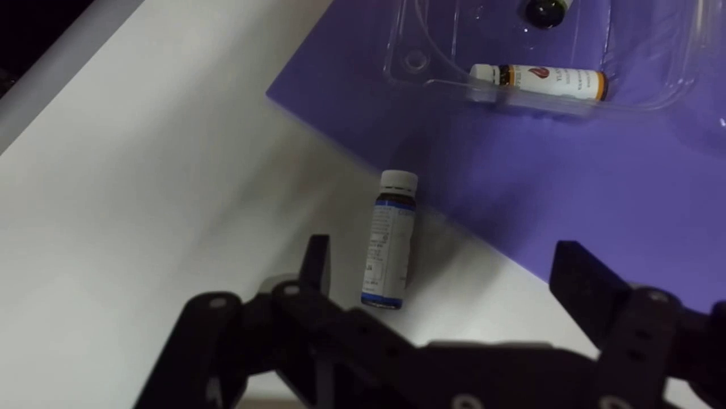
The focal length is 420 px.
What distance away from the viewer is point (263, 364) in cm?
11.6

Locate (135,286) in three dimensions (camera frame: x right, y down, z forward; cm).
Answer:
(-13.5, 4.7, 24.5)

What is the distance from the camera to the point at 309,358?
101mm

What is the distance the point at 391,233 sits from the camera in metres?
0.233

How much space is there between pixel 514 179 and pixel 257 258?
0.165 meters

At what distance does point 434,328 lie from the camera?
0.247 metres

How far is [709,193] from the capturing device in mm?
262

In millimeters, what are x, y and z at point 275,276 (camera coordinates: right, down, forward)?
(-53, 42, 248)

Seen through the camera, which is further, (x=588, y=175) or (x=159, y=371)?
(x=588, y=175)

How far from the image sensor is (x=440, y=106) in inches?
10.44

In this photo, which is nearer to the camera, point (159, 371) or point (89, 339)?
point (159, 371)

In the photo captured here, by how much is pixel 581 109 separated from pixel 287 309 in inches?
9.20

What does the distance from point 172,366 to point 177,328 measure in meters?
0.013

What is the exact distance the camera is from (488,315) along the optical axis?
0.818 feet

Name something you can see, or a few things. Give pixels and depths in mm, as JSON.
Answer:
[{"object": "white table", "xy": [142, 187], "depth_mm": 253}, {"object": "bottle", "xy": [388, 245], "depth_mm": 233}]

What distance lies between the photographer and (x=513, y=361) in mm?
92

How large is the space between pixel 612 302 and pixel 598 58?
0.210 m
